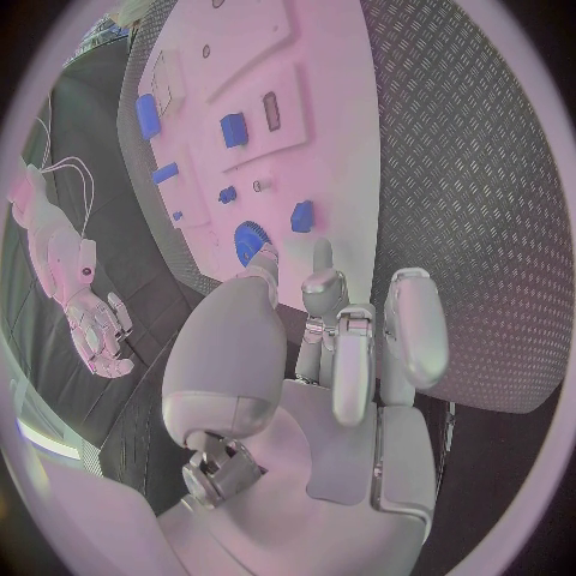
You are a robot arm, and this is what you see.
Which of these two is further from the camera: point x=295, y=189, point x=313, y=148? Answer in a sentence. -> The more distant is point x=295, y=189.
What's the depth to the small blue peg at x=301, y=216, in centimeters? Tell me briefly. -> Looks like 12.8 cm.
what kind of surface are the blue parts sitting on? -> A pale, pinkish-white tabletop
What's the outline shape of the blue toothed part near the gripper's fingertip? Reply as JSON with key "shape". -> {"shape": "round"}
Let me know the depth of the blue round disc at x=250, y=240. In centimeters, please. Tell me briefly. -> 18.3 cm from the camera.
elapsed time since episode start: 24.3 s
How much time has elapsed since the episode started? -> 24.3 s have elapsed since the episode started.
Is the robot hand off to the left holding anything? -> No, it's empty.
